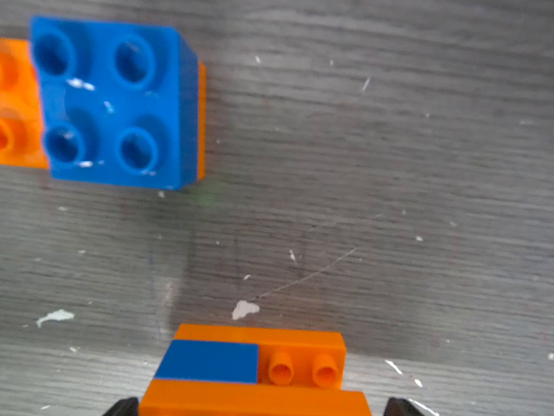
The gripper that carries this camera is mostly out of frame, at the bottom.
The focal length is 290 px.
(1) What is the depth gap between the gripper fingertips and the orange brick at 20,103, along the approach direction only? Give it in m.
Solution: 0.024 m
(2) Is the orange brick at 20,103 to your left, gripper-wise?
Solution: yes
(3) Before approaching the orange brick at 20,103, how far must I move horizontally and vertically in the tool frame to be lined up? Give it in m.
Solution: left by 0.070 m and up by 0.086 m
